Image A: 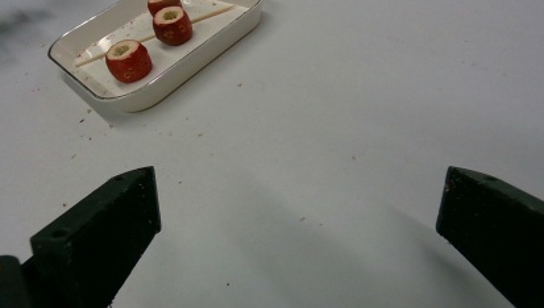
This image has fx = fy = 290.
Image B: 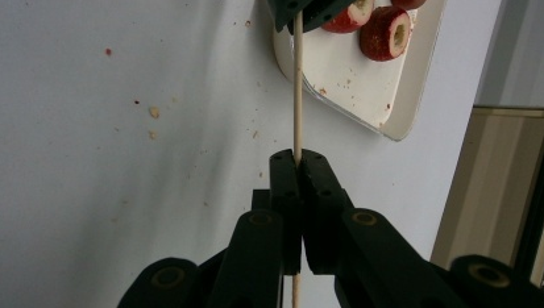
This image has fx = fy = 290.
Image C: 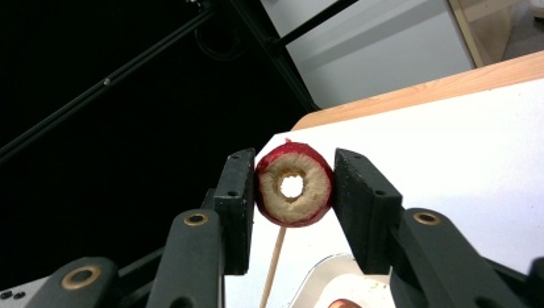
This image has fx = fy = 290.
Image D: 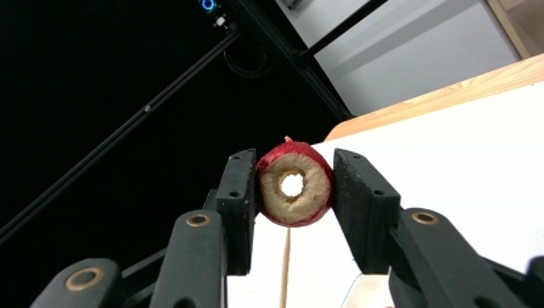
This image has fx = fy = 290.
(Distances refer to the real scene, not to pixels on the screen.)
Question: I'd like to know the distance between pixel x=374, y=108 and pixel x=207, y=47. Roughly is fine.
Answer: 106 cm

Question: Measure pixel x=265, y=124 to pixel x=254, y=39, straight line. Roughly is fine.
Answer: 46 cm

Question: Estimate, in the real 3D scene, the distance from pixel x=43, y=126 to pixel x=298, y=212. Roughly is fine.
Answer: 128 cm

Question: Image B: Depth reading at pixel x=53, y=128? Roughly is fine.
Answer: 8 cm

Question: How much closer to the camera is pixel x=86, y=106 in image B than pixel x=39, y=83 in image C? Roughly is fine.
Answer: 93 cm

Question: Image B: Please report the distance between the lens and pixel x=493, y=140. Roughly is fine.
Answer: 110 cm

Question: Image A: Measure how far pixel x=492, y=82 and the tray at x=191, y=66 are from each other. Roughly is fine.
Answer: 17 cm

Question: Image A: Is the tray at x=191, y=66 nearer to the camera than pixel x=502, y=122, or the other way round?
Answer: pixel x=502, y=122

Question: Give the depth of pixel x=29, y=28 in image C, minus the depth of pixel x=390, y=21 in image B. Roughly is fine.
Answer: 85 cm

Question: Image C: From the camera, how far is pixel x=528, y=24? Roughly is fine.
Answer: 161 cm

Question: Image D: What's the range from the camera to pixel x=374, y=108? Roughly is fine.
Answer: 179 cm

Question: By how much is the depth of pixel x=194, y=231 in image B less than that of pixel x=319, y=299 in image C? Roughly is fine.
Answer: 12 cm

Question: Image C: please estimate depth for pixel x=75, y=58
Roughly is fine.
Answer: 108 cm

